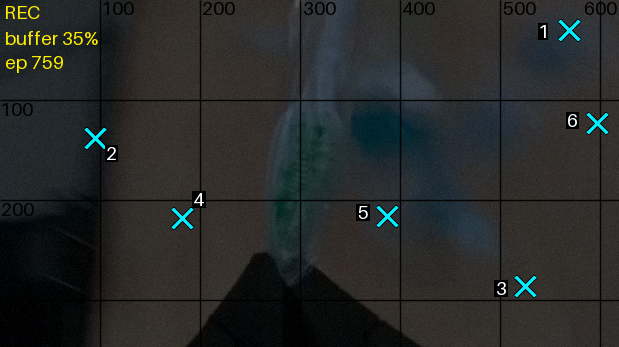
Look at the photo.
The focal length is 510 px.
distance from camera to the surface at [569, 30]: 40.9 cm.
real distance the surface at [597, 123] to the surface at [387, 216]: 14.9 cm.
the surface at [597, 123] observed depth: 37.0 cm.
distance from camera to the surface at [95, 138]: 48.1 cm.
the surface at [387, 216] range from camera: 37.2 cm.
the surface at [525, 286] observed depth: 33.2 cm.
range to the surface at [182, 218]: 41.2 cm.
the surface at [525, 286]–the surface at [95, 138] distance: 38.6 cm.
